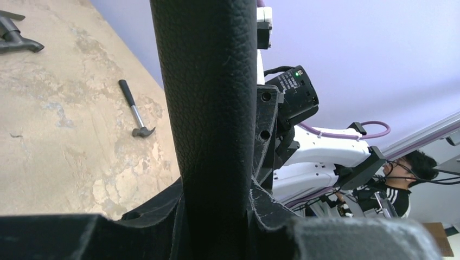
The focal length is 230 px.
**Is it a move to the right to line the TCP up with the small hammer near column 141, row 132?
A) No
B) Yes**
A

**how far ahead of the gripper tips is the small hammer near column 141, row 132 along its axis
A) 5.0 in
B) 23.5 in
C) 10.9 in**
C

